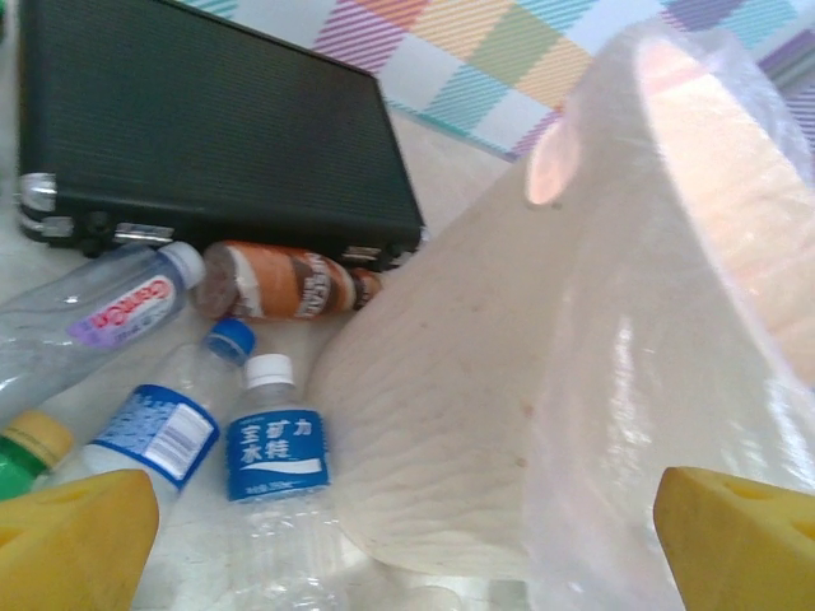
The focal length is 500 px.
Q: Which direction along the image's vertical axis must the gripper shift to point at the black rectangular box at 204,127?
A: up
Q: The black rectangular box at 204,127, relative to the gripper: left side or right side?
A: left
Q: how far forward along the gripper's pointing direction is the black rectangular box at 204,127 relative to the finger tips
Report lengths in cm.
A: 30.2cm
